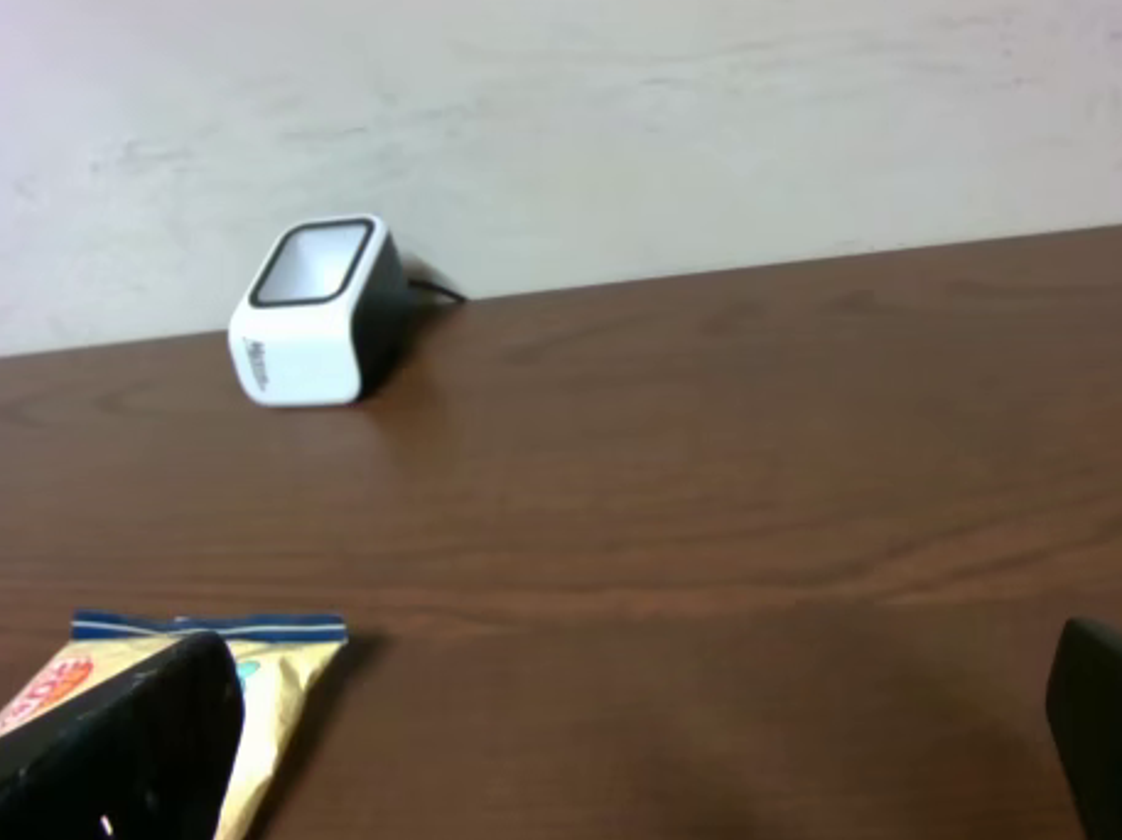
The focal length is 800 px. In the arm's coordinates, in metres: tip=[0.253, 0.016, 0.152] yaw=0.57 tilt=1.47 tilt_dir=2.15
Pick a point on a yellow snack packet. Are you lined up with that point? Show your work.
Yellow snack packet: at (286, 647)
Spot straight below the gripper: below the image
Gap right in the image ≈ -0.155 m
Gap up in the image ≈ 0.151 m
Image right, in the arm's axes = (cos(yaw), sin(yaw)) = (cos(0.57), sin(0.57)) = (0.842, 0.540)
Image up, in the arm's axes = (-sin(yaw), cos(yaw)) = (-0.540, 0.842)
Move = gap right × image right + gap up × image up = -0.155 × (0.842, 0.540) + 0.151 × (-0.540, 0.842) = (-0.212, 0.043) m
New position = tip + move = (0.253, 0.016) + (-0.212, 0.043) = (0.041, 0.059) m
Length of the move = √((-0.212)² + 0.043²) = 0.216 m
Lined up (within 0.02 m)? 0.216 ≥ 0.02, so no
